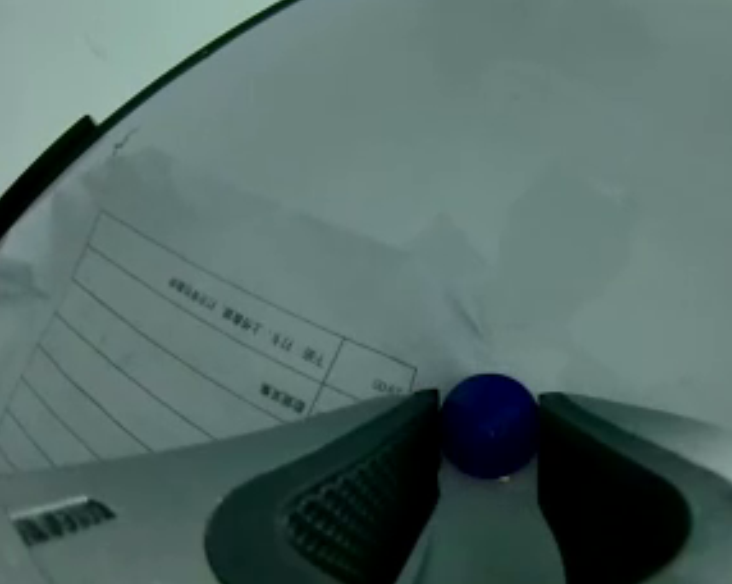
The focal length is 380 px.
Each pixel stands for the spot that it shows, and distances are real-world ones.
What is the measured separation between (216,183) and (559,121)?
18.4 centimetres

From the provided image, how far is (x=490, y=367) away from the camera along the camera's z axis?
0.12m

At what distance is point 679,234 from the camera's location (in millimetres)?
114

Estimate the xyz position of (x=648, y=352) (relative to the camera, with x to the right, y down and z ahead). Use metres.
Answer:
(0.088, 0.024, 0.104)

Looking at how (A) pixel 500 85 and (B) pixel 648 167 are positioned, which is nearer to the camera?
(B) pixel 648 167

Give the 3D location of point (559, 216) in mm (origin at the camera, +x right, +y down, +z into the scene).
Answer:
(75, -28, 136)

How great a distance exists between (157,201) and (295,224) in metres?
0.10

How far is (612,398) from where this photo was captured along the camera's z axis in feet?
0.34

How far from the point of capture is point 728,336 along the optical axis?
9.4 cm

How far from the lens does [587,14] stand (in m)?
0.19

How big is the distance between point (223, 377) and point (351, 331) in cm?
5.3

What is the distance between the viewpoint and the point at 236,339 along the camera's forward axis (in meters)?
0.16

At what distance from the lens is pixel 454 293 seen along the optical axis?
0.452 feet

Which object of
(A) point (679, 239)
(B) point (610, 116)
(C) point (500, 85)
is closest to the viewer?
(A) point (679, 239)

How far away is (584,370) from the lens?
0.364 ft

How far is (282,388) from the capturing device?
0.474ft

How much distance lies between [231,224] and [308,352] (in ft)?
0.27

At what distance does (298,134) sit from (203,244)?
0.08m

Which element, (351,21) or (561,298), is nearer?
(561,298)

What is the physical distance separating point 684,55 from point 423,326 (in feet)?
0.73

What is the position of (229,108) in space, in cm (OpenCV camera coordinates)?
(-9.7, -11.7, 24.6)

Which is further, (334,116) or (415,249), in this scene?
(334,116)

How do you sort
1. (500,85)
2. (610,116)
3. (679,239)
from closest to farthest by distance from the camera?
(679,239) → (610,116) → (500,85)
